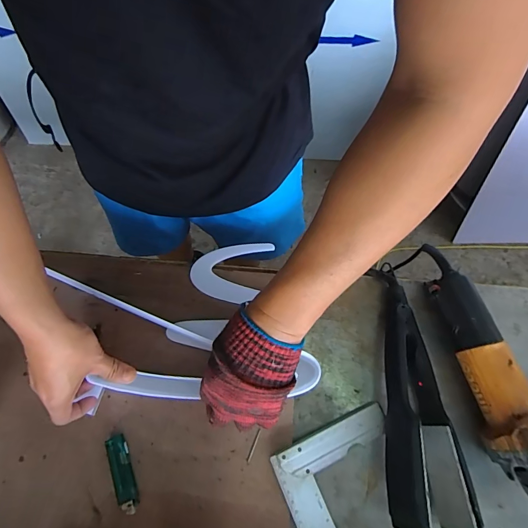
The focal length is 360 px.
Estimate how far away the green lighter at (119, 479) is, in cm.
42.1
